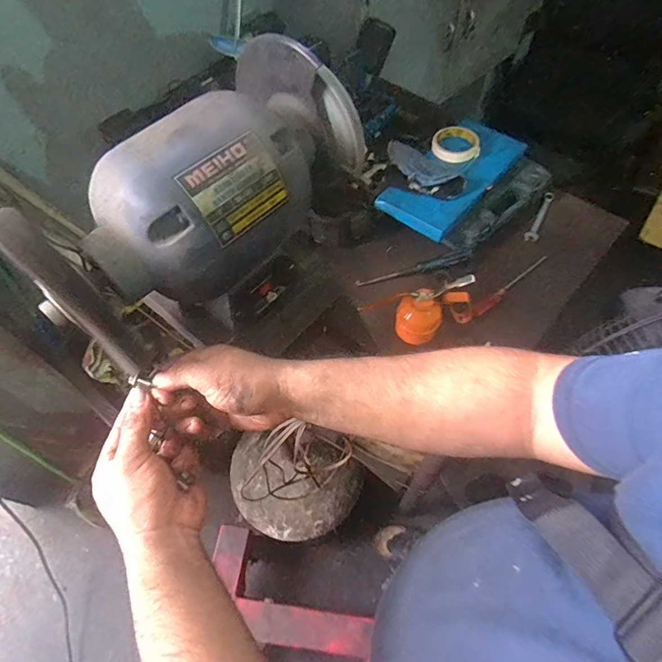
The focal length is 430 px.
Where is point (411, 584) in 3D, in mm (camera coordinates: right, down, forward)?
(70, 220, 377)

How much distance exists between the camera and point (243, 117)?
0.346 meters

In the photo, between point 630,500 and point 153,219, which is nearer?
point 630,500

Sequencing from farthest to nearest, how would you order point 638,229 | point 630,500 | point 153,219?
1. point 638,229
2. point 153,219
3. point 630,500

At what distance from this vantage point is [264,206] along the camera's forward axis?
0.355 m

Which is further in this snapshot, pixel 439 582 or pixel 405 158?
pixel 405 158

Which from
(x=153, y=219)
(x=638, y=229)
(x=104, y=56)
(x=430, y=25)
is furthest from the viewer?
(x=638, y=229)

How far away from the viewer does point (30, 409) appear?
3.888 ft

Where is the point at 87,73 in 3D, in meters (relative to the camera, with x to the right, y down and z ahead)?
(-0.566, -0.599, 1.008)

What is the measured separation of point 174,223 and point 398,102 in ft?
3.006

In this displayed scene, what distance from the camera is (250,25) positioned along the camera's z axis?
1111 mm

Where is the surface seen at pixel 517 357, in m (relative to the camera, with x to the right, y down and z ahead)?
(0.156, 0.022, 0.363)

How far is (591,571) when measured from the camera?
0.783 ft

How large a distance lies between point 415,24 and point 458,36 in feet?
0.507

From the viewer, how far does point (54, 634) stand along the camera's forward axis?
4.387 ft

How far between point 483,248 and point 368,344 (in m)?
0.298

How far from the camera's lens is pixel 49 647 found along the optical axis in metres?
1.328

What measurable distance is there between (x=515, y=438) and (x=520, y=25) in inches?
75.40

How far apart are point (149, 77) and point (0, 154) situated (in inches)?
15.47

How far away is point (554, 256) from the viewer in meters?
0.878

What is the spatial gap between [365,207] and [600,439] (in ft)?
2.194

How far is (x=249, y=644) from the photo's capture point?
30.9 centimetres
